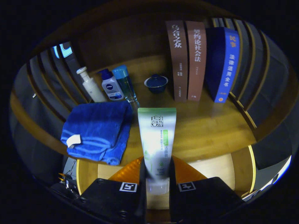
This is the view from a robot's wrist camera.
Q: How far apart are the folded blue towel located at (97, 130) and the wooden countertop located at (209, 130) in real space, point to point?
A: 25.5 centimetres.
Q: Distance from camera: which is greater, the folded blue towel located at (97, 130) or the teal bottle located at (125, 82)?
A: The teal bottle.
Q: hey which is further back, the white pump bottle located at (91, 86) or the wooden countertop located at (209, 130)
A: The white pump bottle.
